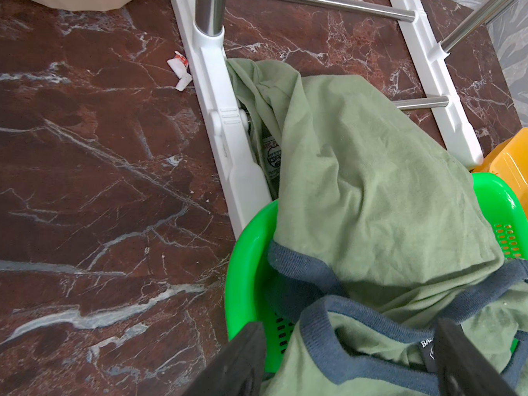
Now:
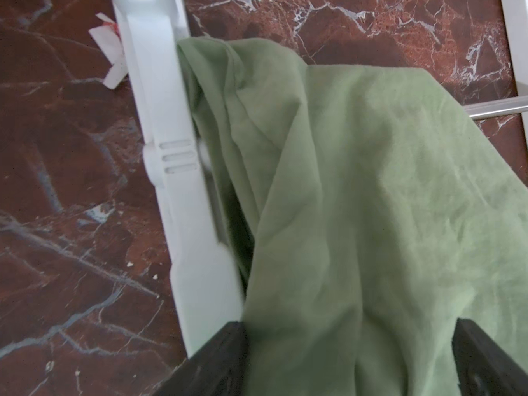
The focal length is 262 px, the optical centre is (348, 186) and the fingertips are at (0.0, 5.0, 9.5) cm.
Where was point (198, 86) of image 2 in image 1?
[239, 80]
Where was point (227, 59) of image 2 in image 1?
[253, 68]
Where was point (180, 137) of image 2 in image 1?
[230, 106]
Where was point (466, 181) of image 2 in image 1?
[387, 122]
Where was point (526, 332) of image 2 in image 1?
[424, 181]
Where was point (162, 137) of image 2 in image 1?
[221, 106]
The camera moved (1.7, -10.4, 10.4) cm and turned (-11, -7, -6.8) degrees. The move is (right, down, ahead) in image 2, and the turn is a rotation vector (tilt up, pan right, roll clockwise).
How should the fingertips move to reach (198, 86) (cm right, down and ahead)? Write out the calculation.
In image 1: (239, 80)
Lens distortion: small
With the camera's turn undone = (239, 80) rotated by (11, 7, 6.8) degrees = (282, 10)
Disparity in x = 282 - 198 = 84 px
Pixels from centre = 282 - 348 = -66 px
Depth = (focal length * move right - pixels from centre * move ahead) / disparity = (262 * 1.7 - (-66) * 10.4) / 84 = (445.4 - (-686.4)) / 84 = 1131.8 / 84 = 13.5 cm
Right of the camera ≈ -7.8 cm
Down from the camera ≈ -4.8 cm
Offset = (right, down, depth) - fingertips = (-7.8, -4.8, 13.5) - (0.0, 5.0, 9.5) = (-7.8, -9.8, 4.0) cm
Between the fingers? no
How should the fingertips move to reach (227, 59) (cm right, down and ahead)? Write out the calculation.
In image 1: (253, 68)
Lens distortion: small
With the camera's turn undone = (253, 68) rotated by (11, 7, 6.8) degrees = (298, -3)
Disparity in x = 298 - 227 = 71 px
Pixels from centre = 298 - 348 = -50 px
Depth = (focal length * move right - pixels from centre * move ahead) / disparity = (262 * 1.7 - (-50) * 10.4) / 71 = (445.4 - (-520)) / 71 = 965.4 / 71 = 13.6 cm
Right of the camera ≈ -6.3 cm
Down from the camera ≈ -6.2 cm
Offset = (right, down, depth) - fingertips = (-6.3, -6.2, 13.6) - (0.0, 5.0, 9.5) = (-6.3, -11.2, 4.1) cm
Between the fingers? no
